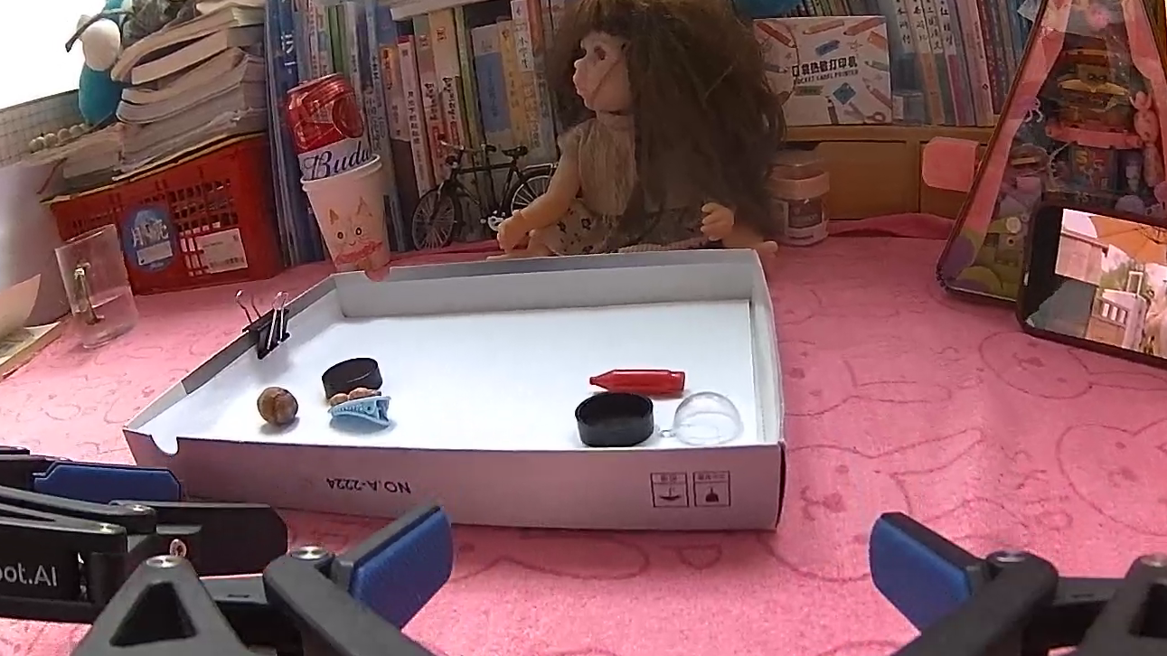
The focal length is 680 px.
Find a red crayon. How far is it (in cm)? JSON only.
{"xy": [653, 381], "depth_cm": 31.9}
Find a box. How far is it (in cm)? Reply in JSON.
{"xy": [828, 67], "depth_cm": 52.8}
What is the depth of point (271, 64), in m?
0.540
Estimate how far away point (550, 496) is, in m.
0.225
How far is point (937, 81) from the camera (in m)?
0.529
